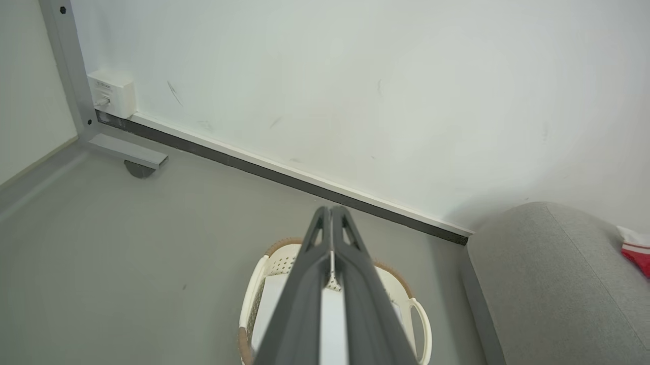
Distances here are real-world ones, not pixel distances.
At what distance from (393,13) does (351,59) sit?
11.5cm

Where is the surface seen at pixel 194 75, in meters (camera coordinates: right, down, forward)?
(-0.318, -0.284, 0.586)

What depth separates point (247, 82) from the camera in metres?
0.585

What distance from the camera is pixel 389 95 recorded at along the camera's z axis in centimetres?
57.4

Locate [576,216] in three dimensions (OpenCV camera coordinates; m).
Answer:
(0.557, 0.053, 0.528)

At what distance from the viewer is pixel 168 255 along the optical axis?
0.508 metres

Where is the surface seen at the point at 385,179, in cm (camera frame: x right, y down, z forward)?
(17.5, -4.2, 73.2)

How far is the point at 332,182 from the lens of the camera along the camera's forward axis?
756mm

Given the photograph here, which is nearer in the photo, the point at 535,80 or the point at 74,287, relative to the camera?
the point at 74,287

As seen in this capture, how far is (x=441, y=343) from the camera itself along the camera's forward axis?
58.4 centimetres

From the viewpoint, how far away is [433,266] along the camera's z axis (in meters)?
0.759

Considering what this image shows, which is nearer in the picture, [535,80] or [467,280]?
[535,80]

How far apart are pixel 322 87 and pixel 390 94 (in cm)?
15.8

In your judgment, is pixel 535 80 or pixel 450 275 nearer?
pixel 535 80

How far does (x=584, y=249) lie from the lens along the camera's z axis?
0.462m

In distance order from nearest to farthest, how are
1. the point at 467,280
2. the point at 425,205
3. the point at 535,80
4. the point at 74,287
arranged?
the point at 74,287, the point at 535,80, the point at 467,280, the point at 425,205

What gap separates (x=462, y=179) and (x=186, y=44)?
78.1 centimetres

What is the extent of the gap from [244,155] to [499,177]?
72.9 cm

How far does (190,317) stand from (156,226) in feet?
0.733

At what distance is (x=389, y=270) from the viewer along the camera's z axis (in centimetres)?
49.5

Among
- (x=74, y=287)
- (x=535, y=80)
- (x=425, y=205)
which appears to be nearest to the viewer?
(x=74, y=287)

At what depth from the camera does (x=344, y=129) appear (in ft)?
2.104

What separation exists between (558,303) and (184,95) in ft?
3.051
